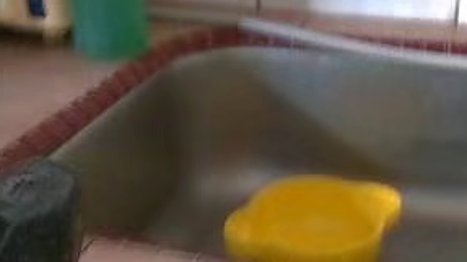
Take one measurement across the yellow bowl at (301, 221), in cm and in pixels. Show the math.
Actual size: about 11.3 cm
Edge pixels: (239, 210), (381, 237)
Apparent size = sqrt((381 - 239)^2 + (237 - 210)^2) = 145 px
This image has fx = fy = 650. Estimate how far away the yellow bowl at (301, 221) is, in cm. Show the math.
Distance from the camera = focal length * actual size / apparent size = 650 * 11.3 / 145 = 50.7 cm
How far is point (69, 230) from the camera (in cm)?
8.8
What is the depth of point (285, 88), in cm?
59.2
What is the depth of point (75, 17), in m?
0.519
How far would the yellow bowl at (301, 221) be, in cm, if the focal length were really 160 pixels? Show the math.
Distance from the camera = focal length * actual size / apparent size = 160 * 11.3 / 145 = 12.5 cm
